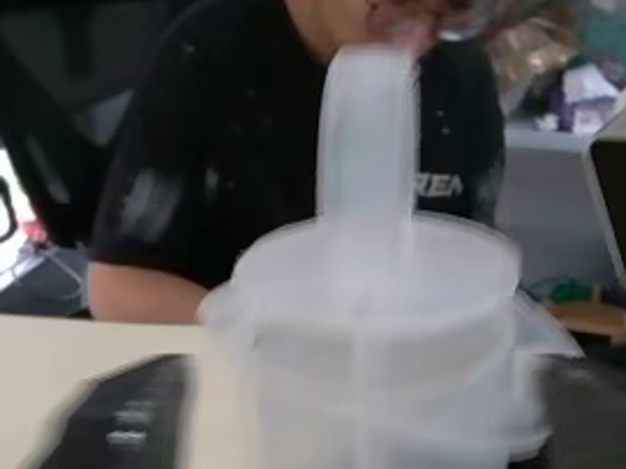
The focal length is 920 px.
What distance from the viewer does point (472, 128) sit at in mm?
987

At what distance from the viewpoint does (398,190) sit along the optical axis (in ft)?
0.454

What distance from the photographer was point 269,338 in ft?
0.365

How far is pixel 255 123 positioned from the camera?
89.9cm

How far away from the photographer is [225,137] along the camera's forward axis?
35.23 inches

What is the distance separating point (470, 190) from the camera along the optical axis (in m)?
0.991

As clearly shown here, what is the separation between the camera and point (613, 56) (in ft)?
4.867

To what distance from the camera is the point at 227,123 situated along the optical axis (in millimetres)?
893

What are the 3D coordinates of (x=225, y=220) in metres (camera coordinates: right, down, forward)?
(-0.088, -0.012, 0.912)

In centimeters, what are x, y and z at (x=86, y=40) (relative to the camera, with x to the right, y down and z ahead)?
(-27.2, -23.1, 110.2)

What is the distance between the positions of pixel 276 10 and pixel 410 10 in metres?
0.130

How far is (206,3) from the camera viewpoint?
36.12 inches

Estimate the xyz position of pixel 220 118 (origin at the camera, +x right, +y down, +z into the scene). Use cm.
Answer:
(-9.0, -11.0, 89.1)
